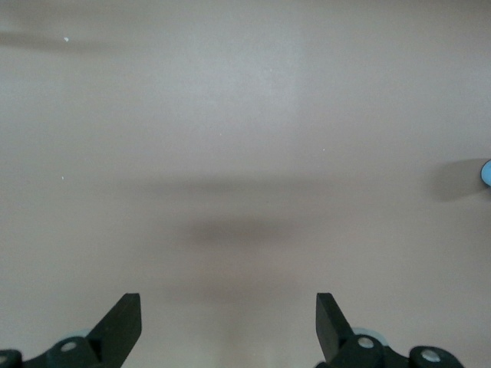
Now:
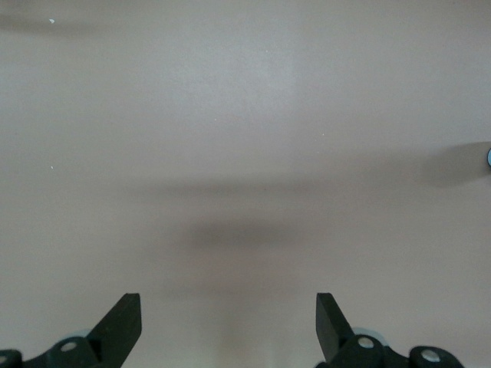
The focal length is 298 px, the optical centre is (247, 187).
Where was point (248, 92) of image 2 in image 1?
[252, 109]
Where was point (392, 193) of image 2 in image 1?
[389, 206]
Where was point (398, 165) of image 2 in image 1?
[396, 179]
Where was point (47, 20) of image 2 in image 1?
[62, 38]
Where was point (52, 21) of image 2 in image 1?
[67, 39]
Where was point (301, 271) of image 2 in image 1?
[301, 280]
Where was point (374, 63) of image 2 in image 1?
[374, 82]
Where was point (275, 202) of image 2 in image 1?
[277, 214]
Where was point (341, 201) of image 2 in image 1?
[340, 213]
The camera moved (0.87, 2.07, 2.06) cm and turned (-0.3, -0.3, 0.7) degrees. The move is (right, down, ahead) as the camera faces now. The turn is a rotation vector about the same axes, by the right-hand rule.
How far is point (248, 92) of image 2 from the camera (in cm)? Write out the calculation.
Same point in image 1: (252, 109)
Lens distortion: small
Without the rotation = (252, 109) rotated by (0.3, 0.3, -0.7) degrees = (253, 107)
Shift in y = 107 − 92 = 15 px
Pixels from centre = 107 − 187 = -80 px
Depth = (focal length × move down − pixels from centre × move ahead) ÷ shift = (298 × 2.07 − (-80) × 2.06) ÷ 15 = (616.86 − (-164.8)) ÷ 15 = 781.66 ÷ 15 = 52.1 cm
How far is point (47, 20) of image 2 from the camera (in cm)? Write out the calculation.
Same point in image 1: (62, 38)
Lens distortion: small
Without the rotation = (62, 38) rotated by (0.3, 0.3, -0.7) degrees = (62, 39)
Shift in y = 39 − 20 = 19 px
Pixels from centre = 39 − 187 = -148 px
Depth = (focal length × move down − pixels from centre × move ahead) ÷ shift = (298 × 2.07 − (-148) × 2.06) ÷ 19 = (616.86 − (-304.88)) ÷ 19 = 921.74 ÷ 19 = 48.5 cm
